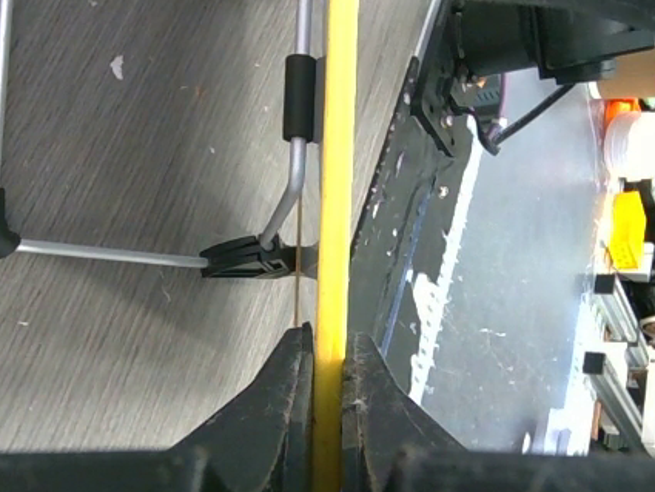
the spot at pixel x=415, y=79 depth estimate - 19.8 in.
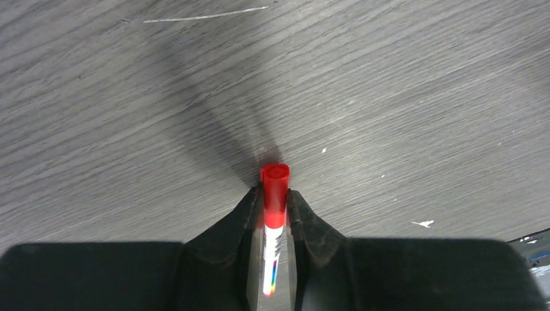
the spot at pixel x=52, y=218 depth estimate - 5.5 in.
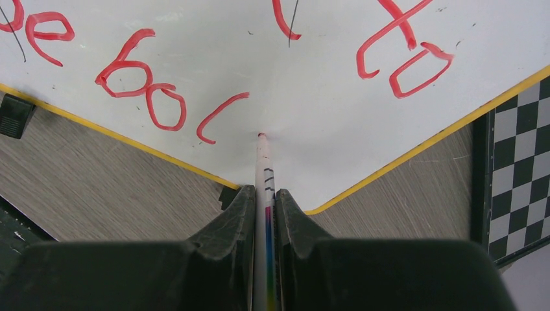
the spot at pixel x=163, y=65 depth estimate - 6.1 in.
